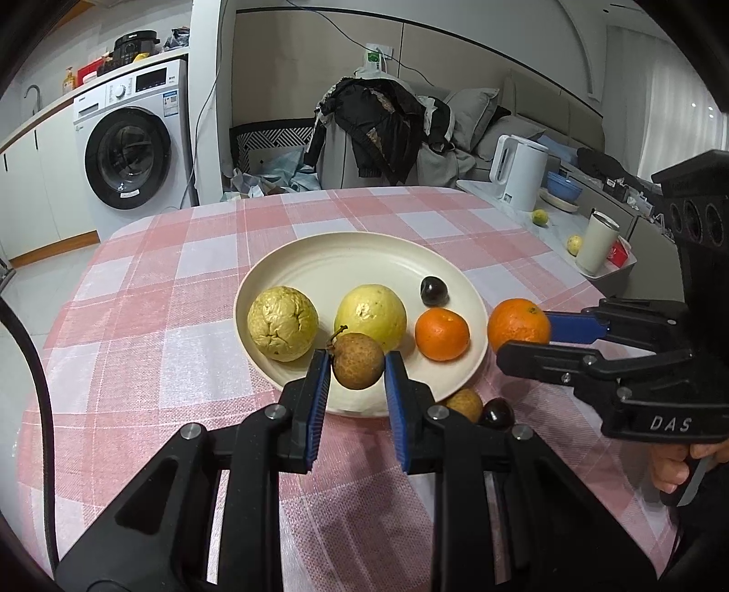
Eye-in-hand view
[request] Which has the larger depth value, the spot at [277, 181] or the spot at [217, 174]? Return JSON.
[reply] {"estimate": "spot at [277, 181]"}
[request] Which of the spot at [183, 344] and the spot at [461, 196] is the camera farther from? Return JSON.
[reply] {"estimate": "spot at [461, 196]"}
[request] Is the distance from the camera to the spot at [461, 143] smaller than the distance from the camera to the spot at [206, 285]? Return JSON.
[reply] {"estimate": false}
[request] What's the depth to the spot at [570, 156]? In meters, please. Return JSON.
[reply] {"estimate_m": 1.486}
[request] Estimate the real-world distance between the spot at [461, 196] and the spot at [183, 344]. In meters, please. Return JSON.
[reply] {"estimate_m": 0.511}
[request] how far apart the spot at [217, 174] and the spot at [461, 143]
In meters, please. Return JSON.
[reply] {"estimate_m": 1.150}
